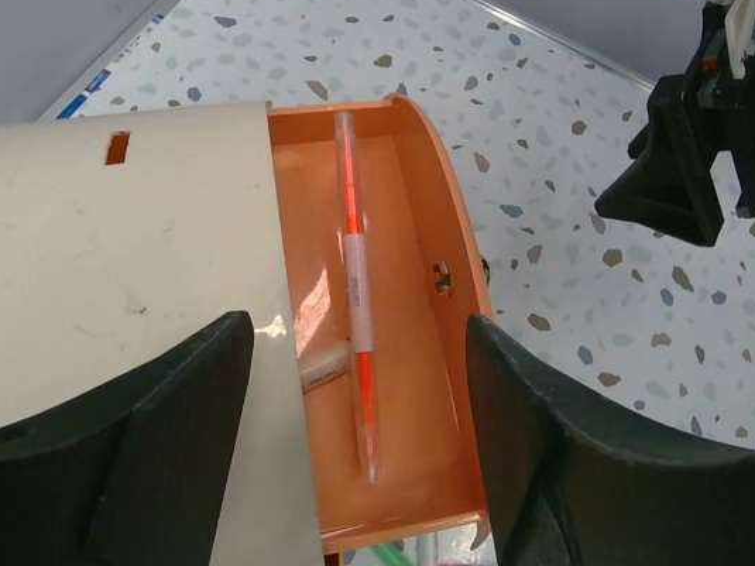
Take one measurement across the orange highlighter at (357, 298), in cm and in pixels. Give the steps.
Actual size ≈ 16.8 cm
Edges: (343, 111), (372, 481)
Size in pixels = √((372 − 343)² + (481 − 111)²) = 371 px
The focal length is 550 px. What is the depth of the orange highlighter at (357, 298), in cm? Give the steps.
Depth = focal length × actual size ÷ size in pixels = 550 × 16.8 ÷ 371 = 24.9 cm
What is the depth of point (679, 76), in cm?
26.9
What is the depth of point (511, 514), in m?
0.097
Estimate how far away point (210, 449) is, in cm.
11.3
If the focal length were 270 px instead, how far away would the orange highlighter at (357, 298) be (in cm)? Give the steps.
Depth = focal length × actual size ÷ size in pixels = 270 × 16.8 ÷ 371 = 12.2 cm
